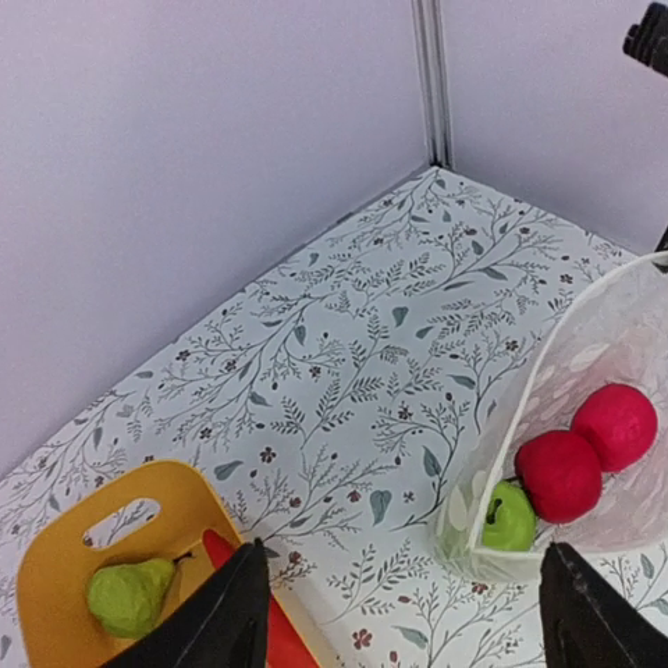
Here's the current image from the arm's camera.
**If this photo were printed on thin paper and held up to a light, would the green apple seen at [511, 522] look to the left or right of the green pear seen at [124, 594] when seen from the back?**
left

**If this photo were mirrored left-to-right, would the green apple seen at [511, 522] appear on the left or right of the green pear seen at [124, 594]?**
left

